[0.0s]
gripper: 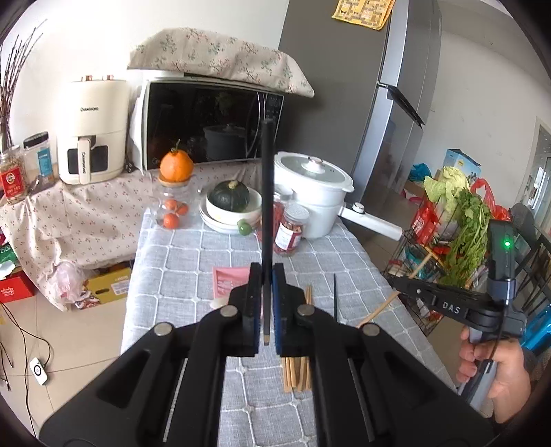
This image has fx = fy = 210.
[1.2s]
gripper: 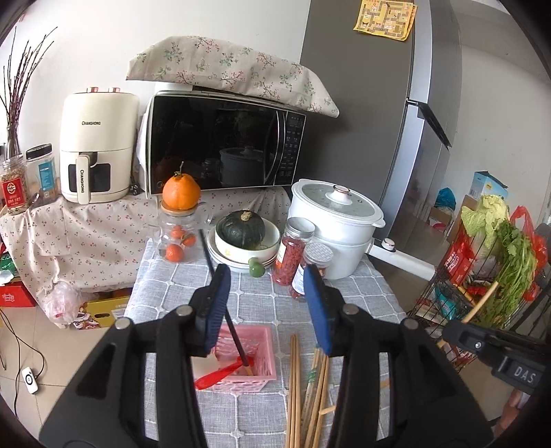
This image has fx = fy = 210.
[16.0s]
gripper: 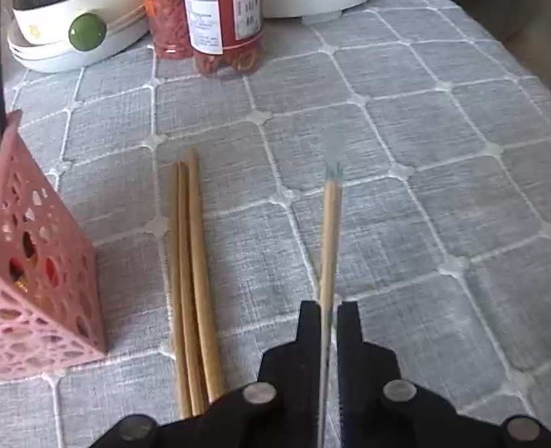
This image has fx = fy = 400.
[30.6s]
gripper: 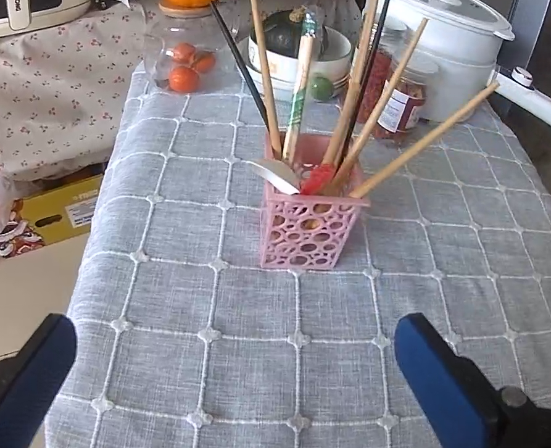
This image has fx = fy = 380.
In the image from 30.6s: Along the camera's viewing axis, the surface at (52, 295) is 60.0 centimeters out.
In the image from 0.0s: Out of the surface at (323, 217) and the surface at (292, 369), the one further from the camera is the surface at (323, 217).
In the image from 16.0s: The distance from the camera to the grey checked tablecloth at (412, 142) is 24.2 centimeters.
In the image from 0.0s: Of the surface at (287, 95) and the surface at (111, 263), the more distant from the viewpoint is the surface at (287, 95).
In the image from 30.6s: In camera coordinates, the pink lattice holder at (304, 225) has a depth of 29.4 centimeters.
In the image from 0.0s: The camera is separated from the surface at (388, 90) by 51.2 centimeters.
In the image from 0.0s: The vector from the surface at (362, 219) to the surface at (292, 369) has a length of 42.9 centimeters.
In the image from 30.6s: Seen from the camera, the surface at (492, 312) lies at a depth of 32.4 centimeters.
